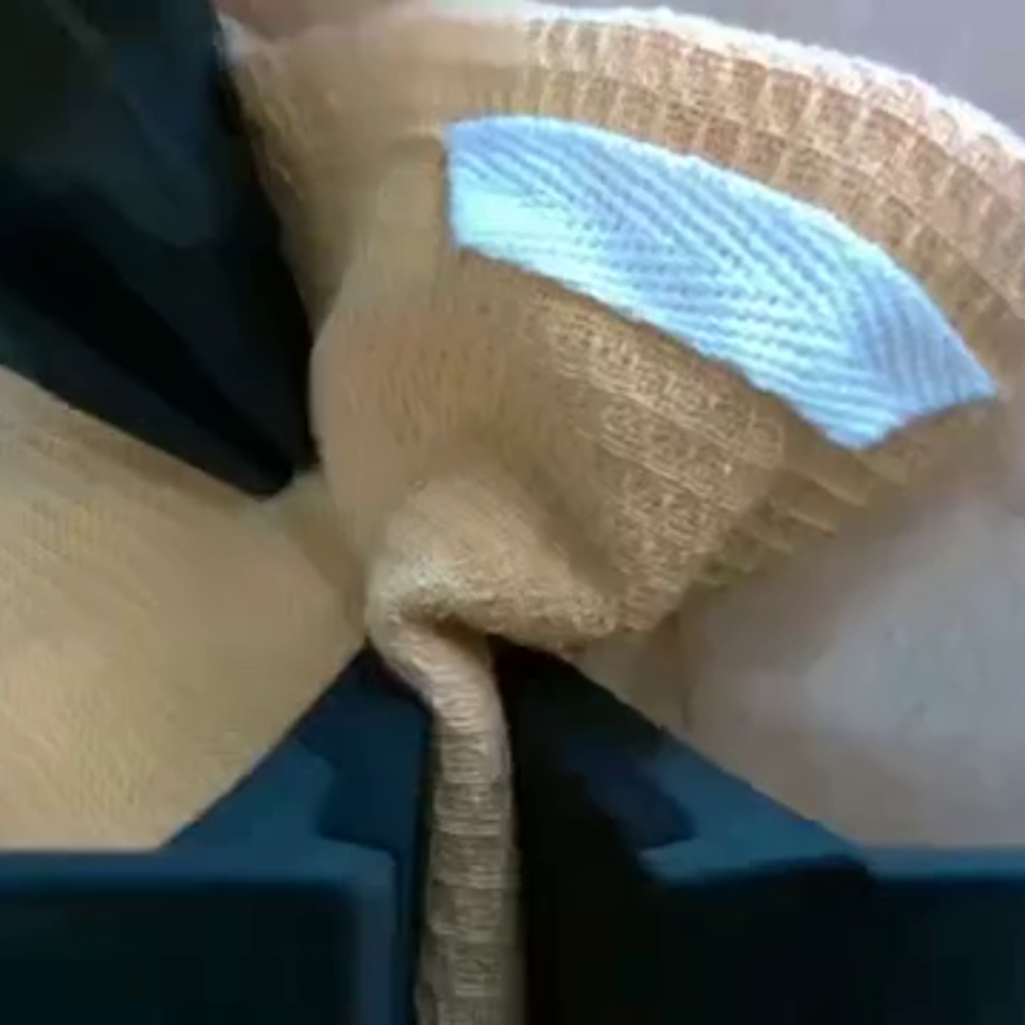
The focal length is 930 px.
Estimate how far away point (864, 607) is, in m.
0.090
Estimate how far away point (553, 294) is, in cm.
9.3
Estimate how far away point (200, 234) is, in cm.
11.6
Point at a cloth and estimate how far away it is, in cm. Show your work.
Location: (624, 217)
Opposite edges: (450, 128), (970, 400)
Size in pixels = √((970 - 450)² + (400 - 128)²) = 587 px
Real size ≈ 6.0 cm
Depth = focal length · real size / size in pixels = 930 · 6.0 / 587 = 9.5 cm
